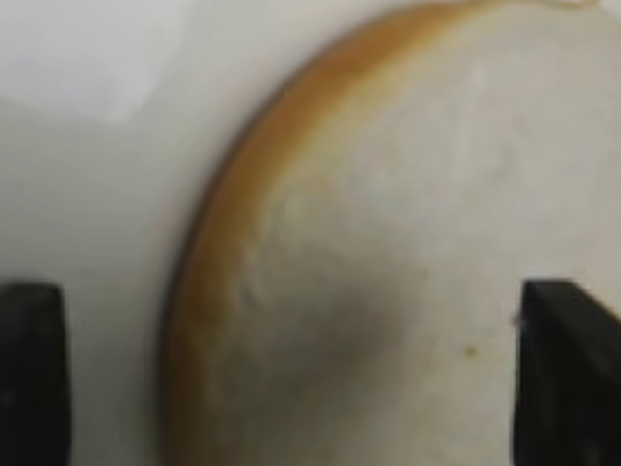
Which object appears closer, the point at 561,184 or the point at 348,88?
the point at 348,88

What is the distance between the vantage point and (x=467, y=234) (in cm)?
14.6

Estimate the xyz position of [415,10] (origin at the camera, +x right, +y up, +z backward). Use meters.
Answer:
(0.014, 0.030, -0.145)

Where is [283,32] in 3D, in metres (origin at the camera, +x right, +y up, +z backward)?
(-0.003, 0.025, -0.136)

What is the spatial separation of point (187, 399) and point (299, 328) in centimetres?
1.6

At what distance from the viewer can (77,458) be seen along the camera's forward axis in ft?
0.438

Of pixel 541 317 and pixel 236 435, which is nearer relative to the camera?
pixel 541 317

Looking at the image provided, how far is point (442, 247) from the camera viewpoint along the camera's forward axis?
0.144 metres

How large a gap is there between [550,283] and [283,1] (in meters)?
0.047

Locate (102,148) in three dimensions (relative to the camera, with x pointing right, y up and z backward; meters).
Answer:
(-0.024, 0.010, -0.125)

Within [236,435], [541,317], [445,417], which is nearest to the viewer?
[541,317]

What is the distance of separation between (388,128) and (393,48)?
10 millimetres

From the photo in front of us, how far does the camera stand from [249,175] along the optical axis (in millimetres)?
130

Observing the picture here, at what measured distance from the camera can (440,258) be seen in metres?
0.145

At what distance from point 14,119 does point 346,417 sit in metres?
0.057

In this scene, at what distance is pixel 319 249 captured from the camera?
0.442 feet

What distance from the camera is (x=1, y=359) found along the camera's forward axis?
0.326 feet

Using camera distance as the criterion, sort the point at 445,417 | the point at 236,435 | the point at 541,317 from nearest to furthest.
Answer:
the point at 541,317 → the point at 236,435 → the point at 445,417

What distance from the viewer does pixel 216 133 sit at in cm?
13.3

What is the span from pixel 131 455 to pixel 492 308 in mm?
52

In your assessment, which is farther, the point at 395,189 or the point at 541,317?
the point at 395,189

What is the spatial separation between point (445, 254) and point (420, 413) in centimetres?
2.2

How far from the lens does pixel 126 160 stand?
127mm
